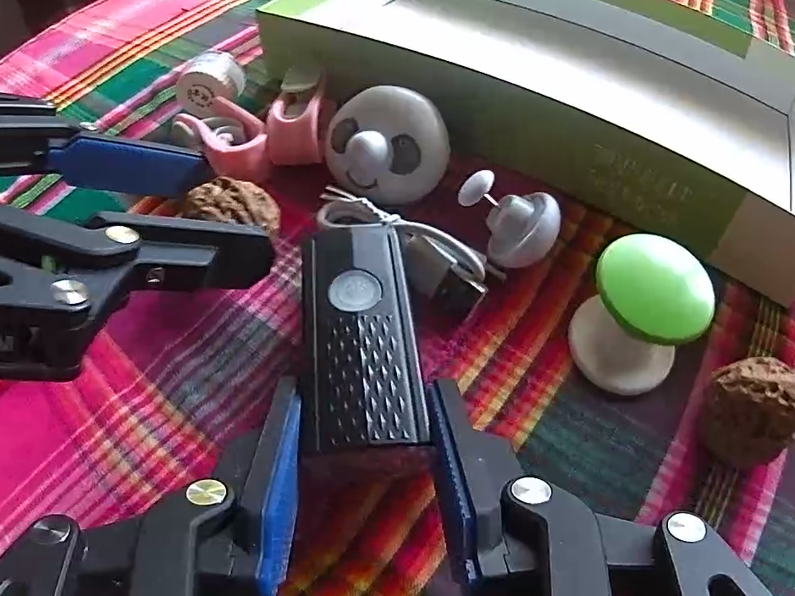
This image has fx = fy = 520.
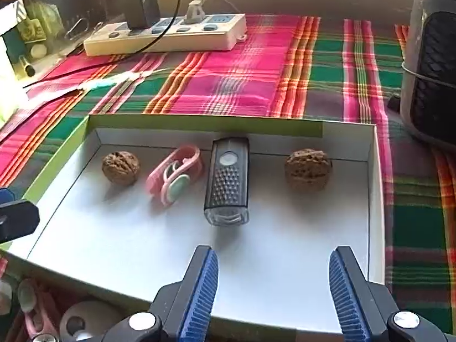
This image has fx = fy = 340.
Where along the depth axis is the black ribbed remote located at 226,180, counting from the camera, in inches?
8.4 in
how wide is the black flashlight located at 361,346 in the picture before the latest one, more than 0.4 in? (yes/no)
yes
